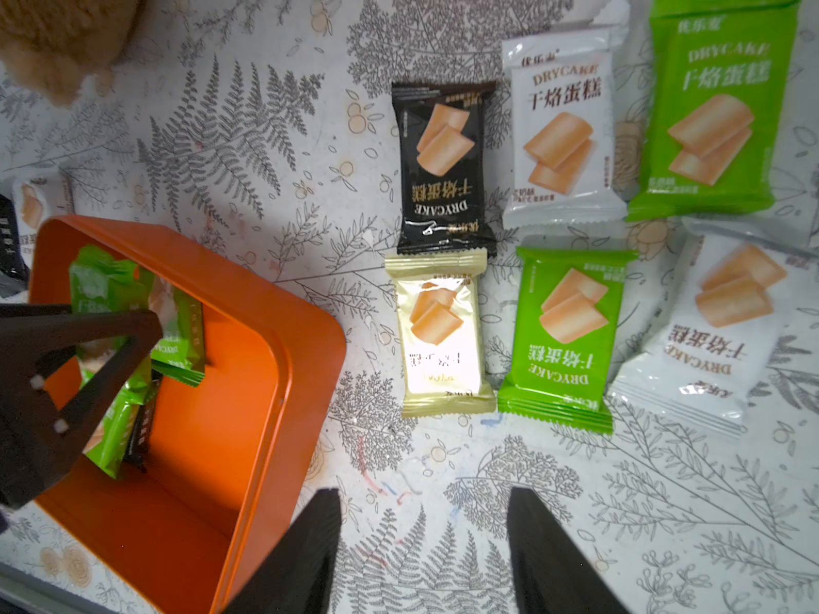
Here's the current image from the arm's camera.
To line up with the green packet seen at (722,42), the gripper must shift right.
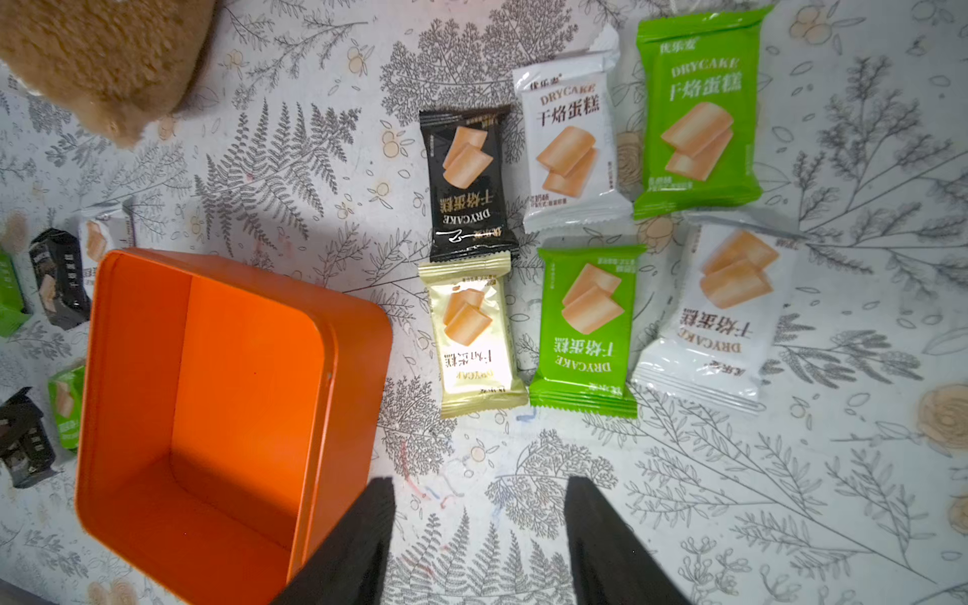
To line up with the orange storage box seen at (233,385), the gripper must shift left.
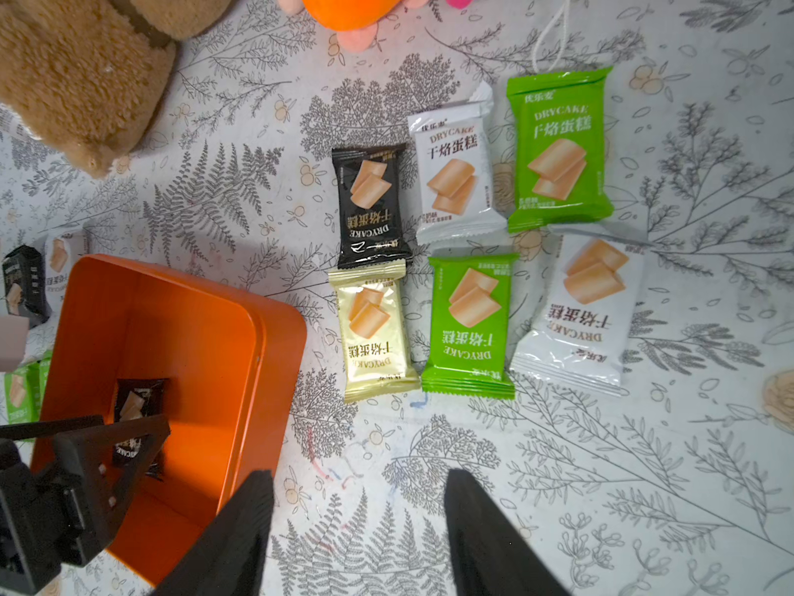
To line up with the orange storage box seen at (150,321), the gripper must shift left.
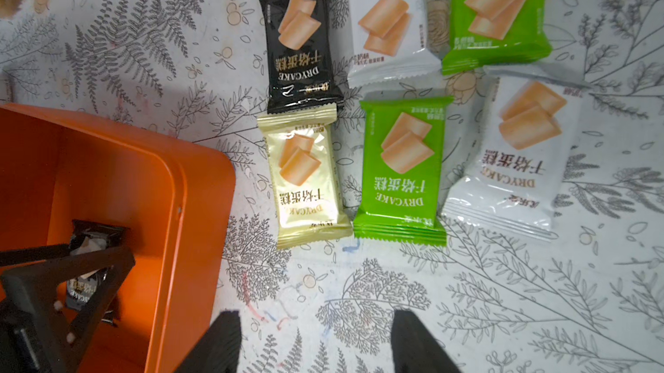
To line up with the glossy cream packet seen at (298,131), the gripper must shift left.
